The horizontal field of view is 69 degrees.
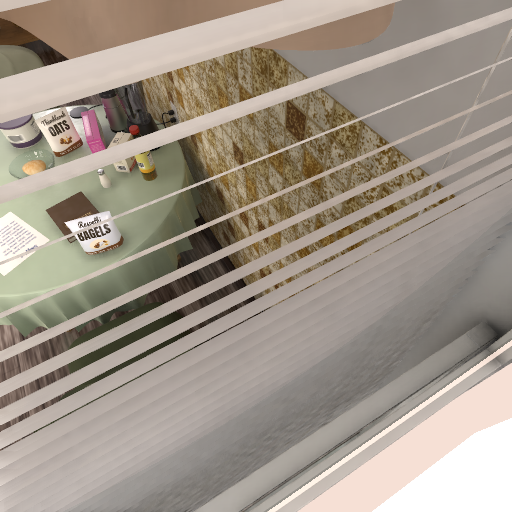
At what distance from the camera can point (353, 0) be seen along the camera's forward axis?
0.114 m

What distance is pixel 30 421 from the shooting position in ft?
0.670

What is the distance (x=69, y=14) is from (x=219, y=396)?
0.905 feet

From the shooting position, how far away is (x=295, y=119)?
0.854 meters

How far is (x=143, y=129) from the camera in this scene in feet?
5.660

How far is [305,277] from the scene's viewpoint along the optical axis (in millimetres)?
254

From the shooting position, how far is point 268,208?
1.259 metres

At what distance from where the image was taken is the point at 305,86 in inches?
5.02

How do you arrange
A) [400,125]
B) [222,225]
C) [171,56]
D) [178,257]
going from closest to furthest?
[171,56] < [400,125] < [222,225] < [178,257]

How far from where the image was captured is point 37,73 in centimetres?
8.0

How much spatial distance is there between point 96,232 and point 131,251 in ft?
0.493

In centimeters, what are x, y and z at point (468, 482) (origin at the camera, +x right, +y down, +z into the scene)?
(56.1, 59.8, 97.3)

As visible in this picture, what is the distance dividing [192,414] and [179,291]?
6.311ft

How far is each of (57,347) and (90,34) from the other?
220.9 cm

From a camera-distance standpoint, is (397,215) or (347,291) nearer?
(397,215)

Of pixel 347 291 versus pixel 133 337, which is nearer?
pixel 347 291

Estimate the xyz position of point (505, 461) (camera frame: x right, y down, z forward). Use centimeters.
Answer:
(62.9, 51.8, 92.9)

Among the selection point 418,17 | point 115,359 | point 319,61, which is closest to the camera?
point 115,359

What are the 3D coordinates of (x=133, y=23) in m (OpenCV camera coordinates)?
(-0.062, -0.119, 0.188)

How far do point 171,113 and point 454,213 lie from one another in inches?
69.22

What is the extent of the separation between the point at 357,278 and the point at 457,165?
0.367ft

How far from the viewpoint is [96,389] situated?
0.211m

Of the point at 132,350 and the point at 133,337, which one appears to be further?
the point at 133,337
